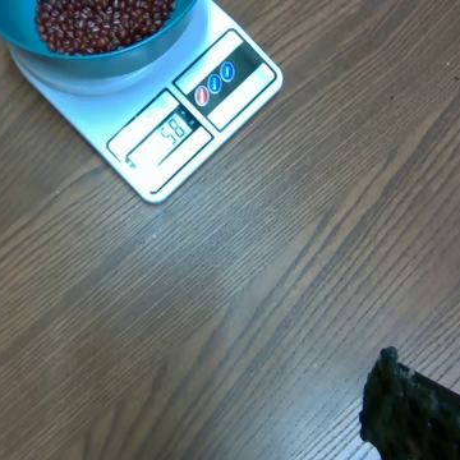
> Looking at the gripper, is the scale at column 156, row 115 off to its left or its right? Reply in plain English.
For alignment with the scale at column 156, row 115, the direction of travel is left.
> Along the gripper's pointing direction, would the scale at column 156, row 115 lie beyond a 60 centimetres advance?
no
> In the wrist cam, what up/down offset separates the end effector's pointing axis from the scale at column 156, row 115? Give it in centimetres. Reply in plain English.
The end-effector-frame vertical offset from the gripper line to the scale at column 156, row 115 comes out to 1.0 centimetres up.
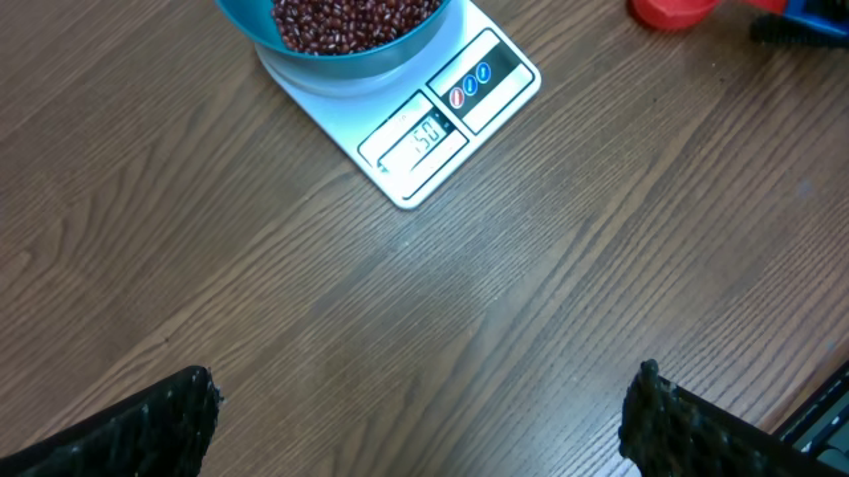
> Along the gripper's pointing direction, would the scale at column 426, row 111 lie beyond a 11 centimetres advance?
yes
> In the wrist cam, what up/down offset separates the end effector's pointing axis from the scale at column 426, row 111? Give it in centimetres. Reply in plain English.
The end-effector-frame vertical offset from the gripper line to the scale at column 426, row 111 comes out to 1.5 centimetres up.
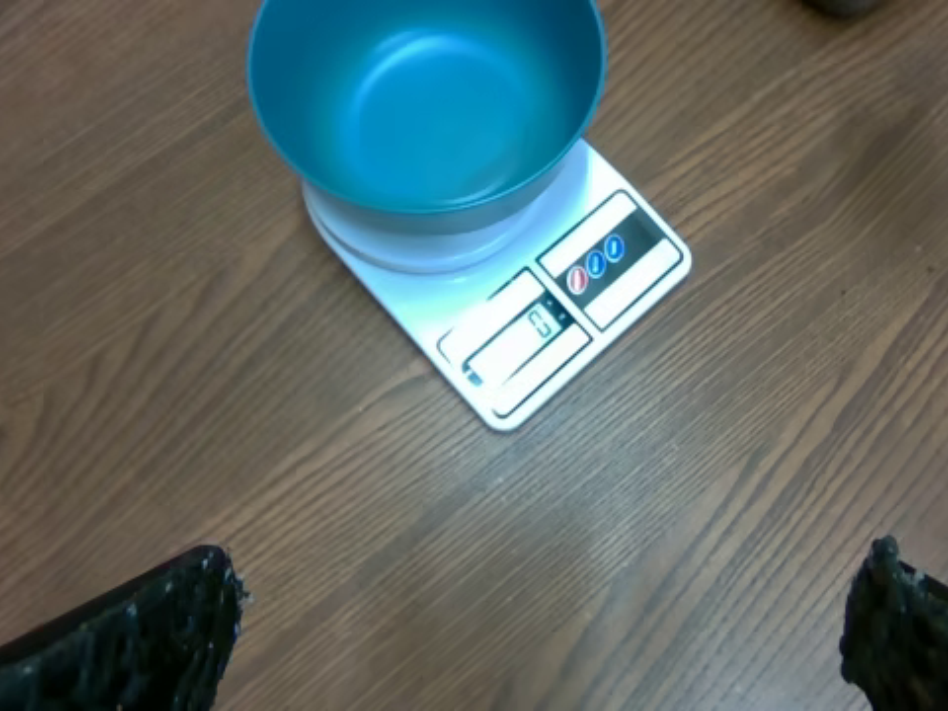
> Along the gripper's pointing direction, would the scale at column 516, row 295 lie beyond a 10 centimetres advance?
yes
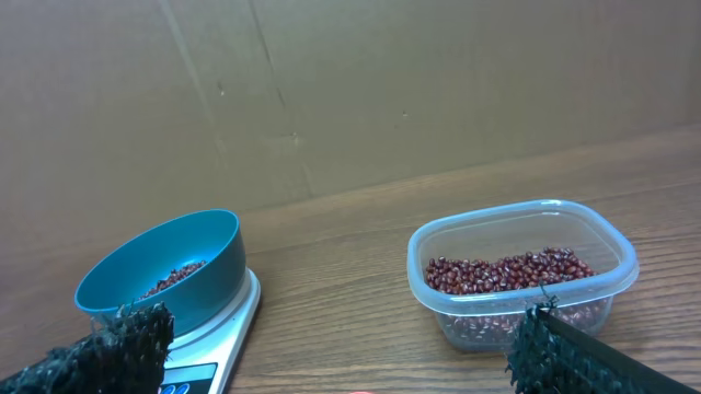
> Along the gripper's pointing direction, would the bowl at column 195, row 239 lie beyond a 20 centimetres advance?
yes
